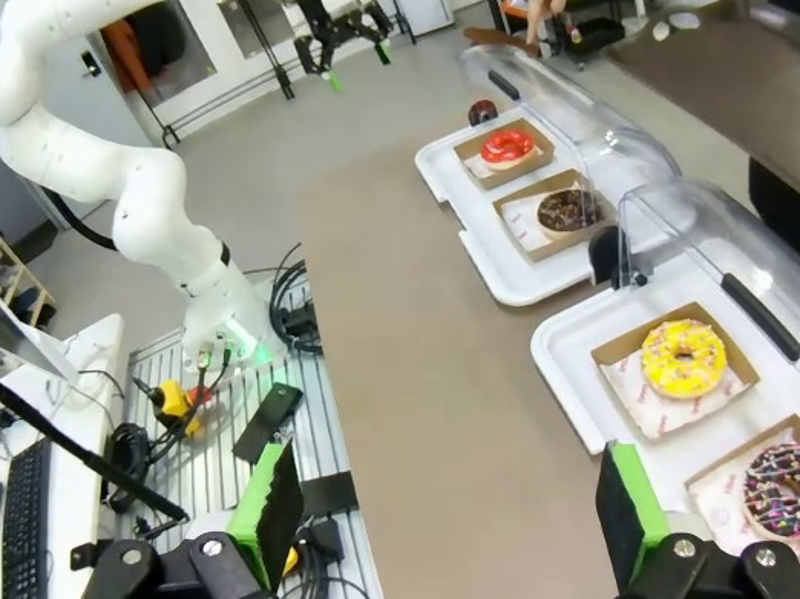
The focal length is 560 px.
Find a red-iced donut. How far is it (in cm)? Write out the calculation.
Pixel: (509, 143)
Opposite edges: (482, 149), (534, 141)
Apparent size = √((534 - 482)² + (149 - 141)²) = 53 px
Physical size ≈ 8.8 cm
Depth = focal length · physical size / apparent size = 560 · 8.8 / 53 = 93.0 cm
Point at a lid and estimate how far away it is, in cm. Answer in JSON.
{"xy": [714, 250], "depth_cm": 45.6}
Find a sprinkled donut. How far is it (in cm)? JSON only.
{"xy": [790, 486], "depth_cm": 40.5}
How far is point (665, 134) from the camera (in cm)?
222.6
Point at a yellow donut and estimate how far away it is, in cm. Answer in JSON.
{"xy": [684, 356], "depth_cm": 54.7}
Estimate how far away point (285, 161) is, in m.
3.143
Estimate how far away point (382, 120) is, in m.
3.092
